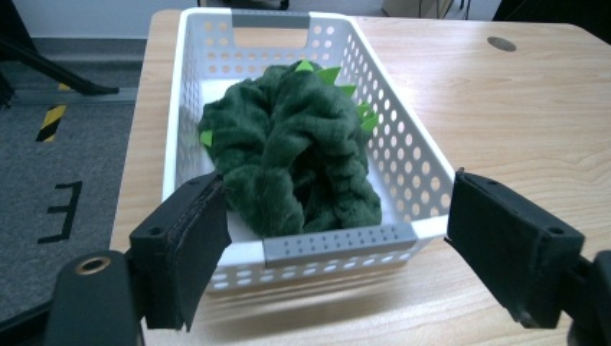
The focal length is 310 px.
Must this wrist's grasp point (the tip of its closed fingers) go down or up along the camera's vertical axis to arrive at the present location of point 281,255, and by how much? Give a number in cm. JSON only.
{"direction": "down", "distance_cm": 3.2}

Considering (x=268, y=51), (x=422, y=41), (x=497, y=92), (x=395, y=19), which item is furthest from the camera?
(x=395, y=19)

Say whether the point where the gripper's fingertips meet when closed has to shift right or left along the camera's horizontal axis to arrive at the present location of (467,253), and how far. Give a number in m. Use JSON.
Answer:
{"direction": "right", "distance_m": 0.037}

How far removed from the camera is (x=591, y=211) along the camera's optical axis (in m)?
0.299

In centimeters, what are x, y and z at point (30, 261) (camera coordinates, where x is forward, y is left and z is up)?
(77.3, 68.4, -22.0)

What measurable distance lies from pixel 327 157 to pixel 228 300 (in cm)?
11.4

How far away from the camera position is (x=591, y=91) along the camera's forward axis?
0.457 metres

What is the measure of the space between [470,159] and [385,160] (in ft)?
0.382

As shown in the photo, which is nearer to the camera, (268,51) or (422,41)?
(268,51)

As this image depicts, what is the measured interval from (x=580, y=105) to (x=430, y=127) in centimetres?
25.0

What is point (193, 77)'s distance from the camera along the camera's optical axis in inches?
11.55

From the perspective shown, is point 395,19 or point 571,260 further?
point 395,19

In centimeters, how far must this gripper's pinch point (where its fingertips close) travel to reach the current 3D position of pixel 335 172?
9.7

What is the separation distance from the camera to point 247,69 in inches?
13.65

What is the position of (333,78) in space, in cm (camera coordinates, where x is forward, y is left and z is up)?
(24.0, -2.1, 7.3)

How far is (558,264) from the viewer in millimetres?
65

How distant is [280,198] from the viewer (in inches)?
7.02

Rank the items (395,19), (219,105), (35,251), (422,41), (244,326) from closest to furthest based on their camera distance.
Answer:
(244,326), (219,105), (422,41), (395,19), (35,251)

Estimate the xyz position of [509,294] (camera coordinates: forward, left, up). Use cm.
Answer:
(7.4, -4.9, -2.9)

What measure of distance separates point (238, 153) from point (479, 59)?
1.381 feet

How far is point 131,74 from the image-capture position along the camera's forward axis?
4.198 feet

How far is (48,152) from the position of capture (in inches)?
38.89

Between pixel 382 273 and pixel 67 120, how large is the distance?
125.7 centimetres

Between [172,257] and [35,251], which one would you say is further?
[35,251]

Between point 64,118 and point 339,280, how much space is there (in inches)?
49.21

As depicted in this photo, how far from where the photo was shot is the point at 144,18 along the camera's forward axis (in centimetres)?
129.4

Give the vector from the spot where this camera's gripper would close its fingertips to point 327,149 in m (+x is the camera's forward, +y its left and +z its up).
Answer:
(0.082, -0.004, 0.022)
